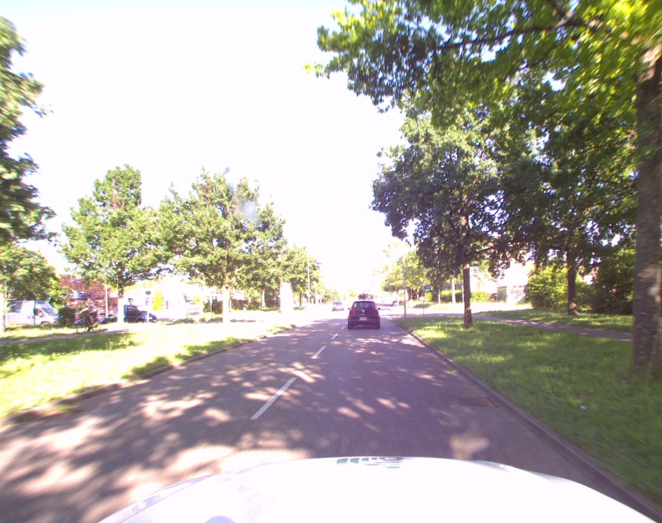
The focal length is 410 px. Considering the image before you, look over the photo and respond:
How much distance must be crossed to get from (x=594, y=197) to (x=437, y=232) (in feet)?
23.6

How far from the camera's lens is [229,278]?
29769mm

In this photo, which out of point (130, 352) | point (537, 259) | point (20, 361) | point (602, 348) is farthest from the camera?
point (537, 259)

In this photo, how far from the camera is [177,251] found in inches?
1111

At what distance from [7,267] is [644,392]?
1120 inches

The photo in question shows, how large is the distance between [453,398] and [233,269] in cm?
2487

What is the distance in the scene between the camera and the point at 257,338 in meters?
18.7

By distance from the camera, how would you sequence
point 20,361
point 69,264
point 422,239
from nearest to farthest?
point 20,361
point 422,239
point 69,264

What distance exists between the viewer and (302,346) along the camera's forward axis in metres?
14.9

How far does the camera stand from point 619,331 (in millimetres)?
14271

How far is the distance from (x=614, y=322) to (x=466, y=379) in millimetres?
13209

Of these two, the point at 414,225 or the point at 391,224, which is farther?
the point at 414,225

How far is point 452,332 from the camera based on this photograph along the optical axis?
1585 centimetres

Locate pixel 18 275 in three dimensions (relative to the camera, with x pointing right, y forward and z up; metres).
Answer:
(-15.72, 22.36, -0.77)

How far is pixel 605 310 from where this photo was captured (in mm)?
25509

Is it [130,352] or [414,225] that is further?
[414,225]

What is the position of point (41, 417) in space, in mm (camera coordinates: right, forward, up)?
(-4413, 6539, -2382)

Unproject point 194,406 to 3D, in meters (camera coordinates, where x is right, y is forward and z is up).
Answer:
(-2.11, 6.48, -2.25)

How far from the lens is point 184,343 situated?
51.1 feet

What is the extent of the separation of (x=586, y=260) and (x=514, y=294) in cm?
3938

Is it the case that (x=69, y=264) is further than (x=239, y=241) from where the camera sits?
Yes

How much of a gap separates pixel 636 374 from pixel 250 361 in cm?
890

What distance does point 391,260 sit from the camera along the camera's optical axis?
6339cm
